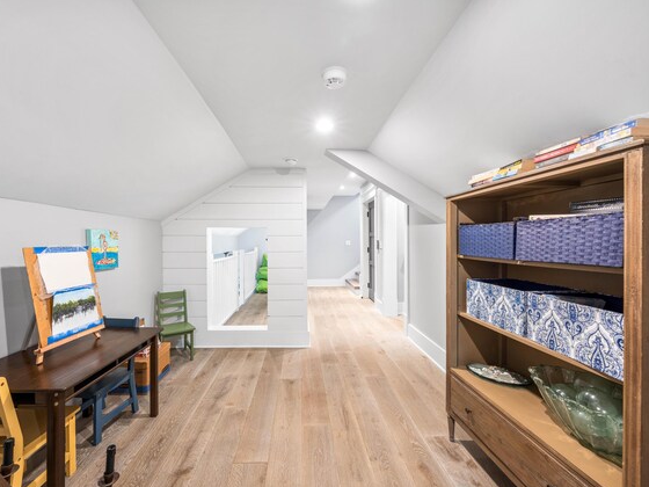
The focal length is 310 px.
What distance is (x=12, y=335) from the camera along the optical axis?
1.73 m

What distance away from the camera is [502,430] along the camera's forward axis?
1.62 metres

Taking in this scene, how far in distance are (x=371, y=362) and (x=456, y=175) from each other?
212 cm

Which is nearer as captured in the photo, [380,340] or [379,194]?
[380,340]

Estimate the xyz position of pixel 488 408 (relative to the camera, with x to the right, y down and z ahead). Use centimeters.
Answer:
(88, 89, 174)

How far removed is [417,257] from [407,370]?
135 centimetres

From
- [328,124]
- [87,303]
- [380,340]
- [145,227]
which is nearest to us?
[87,303]

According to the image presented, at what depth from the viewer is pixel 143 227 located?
330 centimetres

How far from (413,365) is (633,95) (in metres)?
2.85

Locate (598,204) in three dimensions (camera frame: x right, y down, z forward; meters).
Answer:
(1.13, -0.16, 1.35)

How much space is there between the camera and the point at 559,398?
1489 millimetres

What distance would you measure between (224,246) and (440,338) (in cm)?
442

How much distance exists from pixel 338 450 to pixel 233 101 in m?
2.47

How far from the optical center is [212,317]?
403 centimetres

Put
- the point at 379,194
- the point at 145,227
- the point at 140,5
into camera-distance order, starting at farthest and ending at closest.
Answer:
the point at 379,194
the point at 145,227
the point at 140,5

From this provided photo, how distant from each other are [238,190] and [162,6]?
262cm

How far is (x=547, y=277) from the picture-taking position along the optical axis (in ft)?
6.33

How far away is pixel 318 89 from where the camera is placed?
2088 mm

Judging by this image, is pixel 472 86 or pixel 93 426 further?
pixel 93 426

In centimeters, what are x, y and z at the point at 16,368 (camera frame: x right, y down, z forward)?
(-162, 66, 155)

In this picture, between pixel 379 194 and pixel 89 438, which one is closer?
pixel 89 438

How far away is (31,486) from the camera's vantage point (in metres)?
1.41

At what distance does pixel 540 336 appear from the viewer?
60.9 inches
